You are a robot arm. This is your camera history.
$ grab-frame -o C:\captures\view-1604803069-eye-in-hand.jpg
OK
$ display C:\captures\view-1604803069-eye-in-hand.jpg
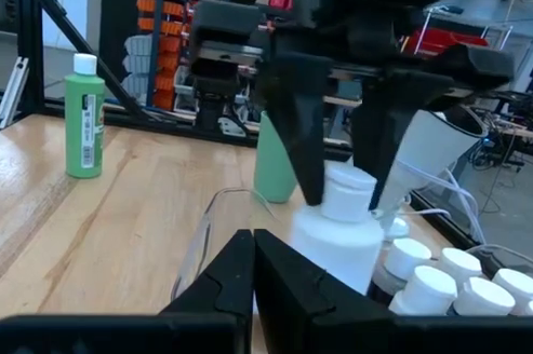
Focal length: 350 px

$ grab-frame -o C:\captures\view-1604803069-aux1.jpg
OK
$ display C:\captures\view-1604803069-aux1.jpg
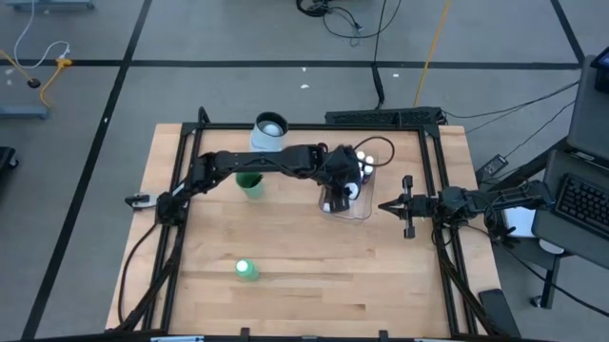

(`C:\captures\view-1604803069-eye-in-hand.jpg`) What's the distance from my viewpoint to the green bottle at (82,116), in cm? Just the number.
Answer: 44.8
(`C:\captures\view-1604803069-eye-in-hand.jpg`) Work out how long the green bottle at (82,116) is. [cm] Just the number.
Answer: 16.5
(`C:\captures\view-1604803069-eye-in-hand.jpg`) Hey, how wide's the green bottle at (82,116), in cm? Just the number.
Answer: 4.8
